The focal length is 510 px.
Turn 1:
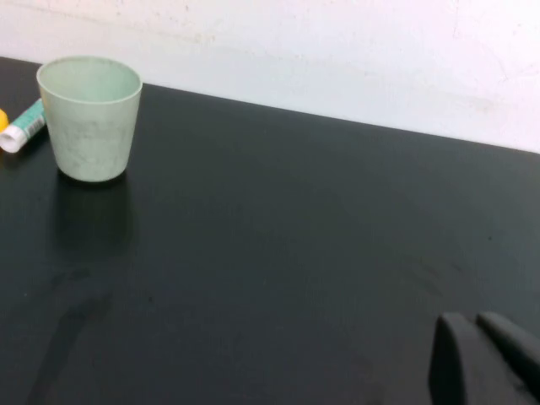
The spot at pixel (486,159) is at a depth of 0.647m.
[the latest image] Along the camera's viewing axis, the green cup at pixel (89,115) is 0.399m out.
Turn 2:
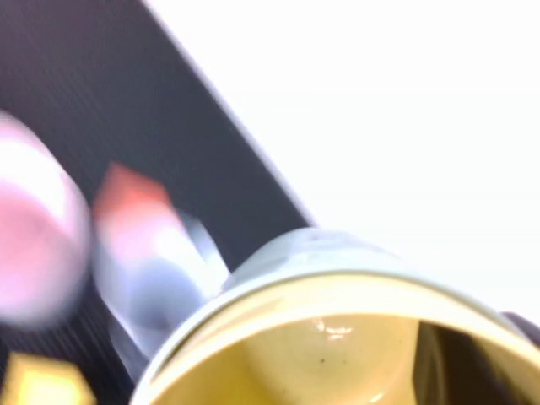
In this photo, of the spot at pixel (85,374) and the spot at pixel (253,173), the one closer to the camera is the spot at pixel (85,374).
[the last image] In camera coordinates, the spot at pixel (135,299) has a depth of 0.365m.
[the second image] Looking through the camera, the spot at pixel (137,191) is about 0.397m away.
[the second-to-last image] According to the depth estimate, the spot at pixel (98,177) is 0.454m from the camera.
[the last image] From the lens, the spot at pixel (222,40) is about 0.465m away.
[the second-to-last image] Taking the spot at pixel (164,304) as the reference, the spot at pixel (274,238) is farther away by 0.079m.
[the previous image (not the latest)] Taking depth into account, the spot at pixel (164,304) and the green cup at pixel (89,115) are 0.158m apart.
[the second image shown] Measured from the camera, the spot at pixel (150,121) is 0.421m away.
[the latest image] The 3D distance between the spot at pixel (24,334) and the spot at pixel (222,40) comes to 0.293m.
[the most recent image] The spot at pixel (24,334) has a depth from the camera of 0.340m.
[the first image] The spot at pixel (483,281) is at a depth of 0.464m.
